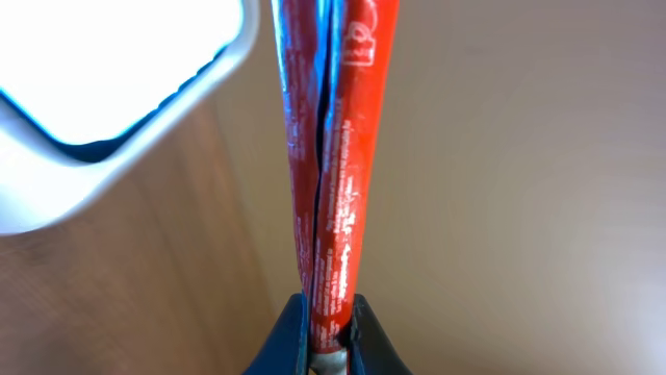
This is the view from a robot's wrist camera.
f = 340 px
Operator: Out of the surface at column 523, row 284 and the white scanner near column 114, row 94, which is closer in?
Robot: white scanner near column 114, row 94
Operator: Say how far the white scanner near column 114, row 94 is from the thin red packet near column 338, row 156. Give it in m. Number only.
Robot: 0.075
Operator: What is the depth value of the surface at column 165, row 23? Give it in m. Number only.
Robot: 0.103
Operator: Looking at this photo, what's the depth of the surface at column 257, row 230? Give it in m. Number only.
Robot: 0.363
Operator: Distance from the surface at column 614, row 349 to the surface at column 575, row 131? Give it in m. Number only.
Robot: 0.251
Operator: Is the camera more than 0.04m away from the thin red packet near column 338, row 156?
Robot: yes
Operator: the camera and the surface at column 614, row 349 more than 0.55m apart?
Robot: no
